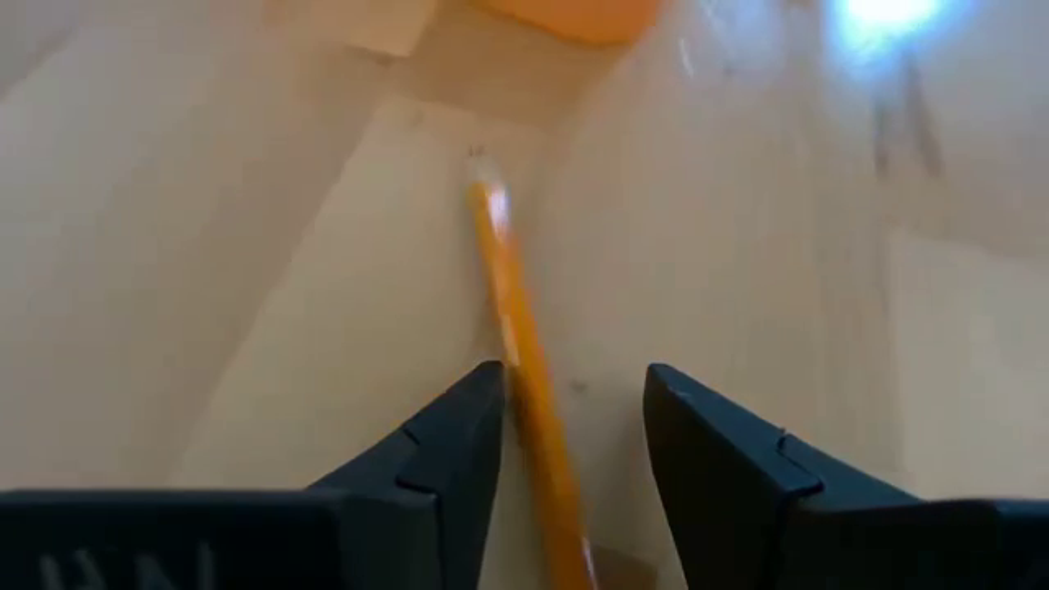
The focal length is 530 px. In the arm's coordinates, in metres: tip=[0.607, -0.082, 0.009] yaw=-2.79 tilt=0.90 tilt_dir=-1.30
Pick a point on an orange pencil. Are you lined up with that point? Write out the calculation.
Orange pencil: at (517, 328)
Where the gripper would land if lowered vertically: (578, 393)
Offset right in the image ≈ -0.014 m
Offset up in the image ≈ 0.012 m
Image right, in the arm's axes = (cos(yaw), sin(yaw)) = (cos(-2.79), sin(-2.79)) = (-0.939, -0.344)
Image up, in the arm's axes = (-sin(yaw), cos(yaw)) = (0.344, -0.939)
Move = offset right · image right + offset up · image up = -0.014 · (-0.939, -0.344) + 0.012 · (0.344, -0.939) = (0.017, -0.006) m
Target = tip + move = (0.607, -0.082) + (0.017, -0.006) = (0.624, -0.088) m
Distance to move = √(0.017² + (-0.006)²) = 0.018 m
Lined up (within 0.02 m)? 0.018 < 0.02, so yes
